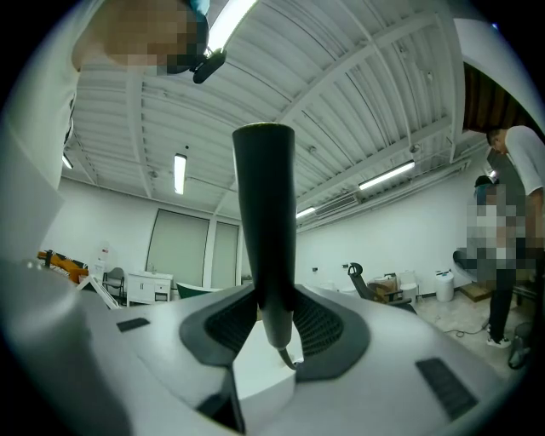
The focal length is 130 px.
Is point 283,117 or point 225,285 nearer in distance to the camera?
point 283,117

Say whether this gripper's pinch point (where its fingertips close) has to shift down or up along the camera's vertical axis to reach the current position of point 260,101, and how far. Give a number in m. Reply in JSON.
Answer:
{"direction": "up", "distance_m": 1.569}

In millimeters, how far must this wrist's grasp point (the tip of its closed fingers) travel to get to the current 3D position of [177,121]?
2396

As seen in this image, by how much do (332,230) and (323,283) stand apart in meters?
1.789

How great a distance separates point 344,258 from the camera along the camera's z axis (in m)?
3.561

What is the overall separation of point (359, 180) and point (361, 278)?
2345 millimetres

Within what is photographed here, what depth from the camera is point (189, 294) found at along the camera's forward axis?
92.38 inches

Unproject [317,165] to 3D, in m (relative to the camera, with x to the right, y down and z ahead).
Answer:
(0.854, -1.099, 2.394)

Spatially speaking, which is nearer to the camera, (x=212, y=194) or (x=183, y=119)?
(x=183, y=119)

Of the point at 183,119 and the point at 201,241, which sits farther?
the point at 201,241

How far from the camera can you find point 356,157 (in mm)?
2121

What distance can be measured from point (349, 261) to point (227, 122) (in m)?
4.330

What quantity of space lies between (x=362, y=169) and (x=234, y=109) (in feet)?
7.900

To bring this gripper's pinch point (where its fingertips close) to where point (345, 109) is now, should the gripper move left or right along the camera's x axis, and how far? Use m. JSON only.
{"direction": "right", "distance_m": 0.988}

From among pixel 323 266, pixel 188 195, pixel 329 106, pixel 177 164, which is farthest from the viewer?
pixel 323 266

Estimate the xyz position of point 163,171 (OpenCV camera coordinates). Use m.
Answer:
(-2.415, -1.070, 2.204)

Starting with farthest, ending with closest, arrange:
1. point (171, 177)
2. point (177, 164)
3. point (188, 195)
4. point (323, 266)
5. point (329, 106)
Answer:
1. point (323, 266)
2. point (188, 195)
3. point (171, 177)
4. point (177, 164)
5. point (329, 106)

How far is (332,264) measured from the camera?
12.568 ft

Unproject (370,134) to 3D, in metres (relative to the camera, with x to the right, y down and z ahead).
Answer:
(1.605, -1.428, 1.615)

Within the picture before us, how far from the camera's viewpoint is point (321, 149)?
2.020m

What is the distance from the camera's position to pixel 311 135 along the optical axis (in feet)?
5.866

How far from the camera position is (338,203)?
10.990 ft

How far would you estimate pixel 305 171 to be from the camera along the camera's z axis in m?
2.550

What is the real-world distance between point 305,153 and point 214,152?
1618mm

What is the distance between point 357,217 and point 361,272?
2724 mm

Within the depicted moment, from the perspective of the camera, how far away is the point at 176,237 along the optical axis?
310.4 centimetres

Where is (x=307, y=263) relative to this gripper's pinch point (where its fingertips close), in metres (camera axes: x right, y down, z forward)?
(1.253, 1.562, 4.503)
